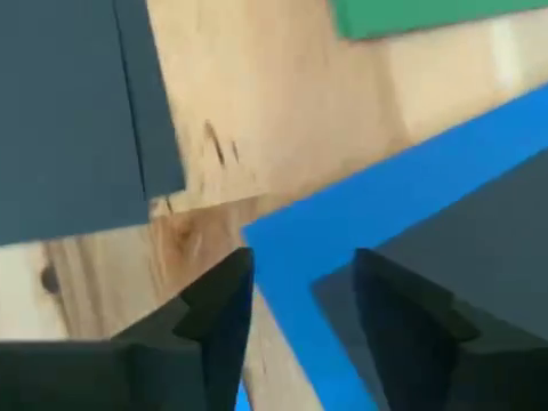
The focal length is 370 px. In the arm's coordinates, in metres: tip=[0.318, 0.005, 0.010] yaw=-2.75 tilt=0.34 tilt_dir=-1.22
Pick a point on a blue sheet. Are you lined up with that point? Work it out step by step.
Blue sheet: at (304, 240)
Where the gripper would land: (306, 260)
Error right in the picture ≈ 0.000 m
Error up in the picture ≈ 0.007 m
Picture right, in the arm's axes = (cos(yaw), sin(yaw)) = (cos(-2.75), sin(-2.75)) = (-0.924, -0.382)
Picture up, in the arm's axes = (-sin(yaw), cos(yaw)) = (0.382, -0.924)
Move = error right × picture right + error up × picture up = 0.000 × (-0.924, -0.382) + 0.007 × (0.382, -0.924) = (0.003, -0.006) m
Goal = tip + move = (0.318, 0.005) + (0.003, -0.006) = (0.321, -0.001) m
Distance to move = √(0.003² + (-0.006)²) = 0.007 m
Lined up (within 0.02 m)? 0.007 < 0.02, so yes
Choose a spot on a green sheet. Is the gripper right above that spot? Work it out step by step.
Green sheet: at (368, 17)
Where the gripper would land: (306, 260)
Error right in the picture ≈ 0.022 m
Error up in the picture ≈ 0.085 m
Picture right, in the arm's axes = (cos(yaw), sin(yaw)) = (cos(-2.75), sin(-2.75)) = (-0.924, -0.382)
Picture up, in the arm's axes = (-sin(yaw), cos(yaw)) = (0.382, -0.924)
Move = error right × picture right + error up × picture up = 0.022 × (-0.924, -0.382) + 0.085 × (0.382, -0.924) = (0.012, -0.087) m
Goal = tip + move = (0.318, 0.005) + (0.012, -0.087) = (0.330, -0.082) m
Distance to move = √(0.012² + (-0.087)²) = 0.088 m
Lined up (within 0.02 m)? 0.088 ≥ 0.02, so no
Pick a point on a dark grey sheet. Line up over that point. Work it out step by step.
Dark grey sheet: at (530, 249)
Where the gripper would land: (306, 260)
Error right in the picture ≈ 0.082 m
Error up in the picture ≈ 0.003 m
Picture right, in the arm's axes = (cos(yaw), sin(yaw)) = (cos(-2.75), sin(-2.75)) = (-0.924, -0.382)
Picture up, in the arm's axes = (-sin(yaw), cos(yaw)) = (0.382, -0.924)
Move = error right × picture right + error up × picture up = 0.082 × (-0.924, -0.382) + 0.003 × (0.382, -0.924) = (-0.075, -0.034) m
Goal = tip + move = (0.318, 0.005) + (-0.075, -0.034) = (0.243, -0.029) m
Distance to move = √((-0.075)² + (-0.034)²) = 0.082 m
Lined up to begin with (within 0.02 m)? 0.082 ≥ 0.02, so no
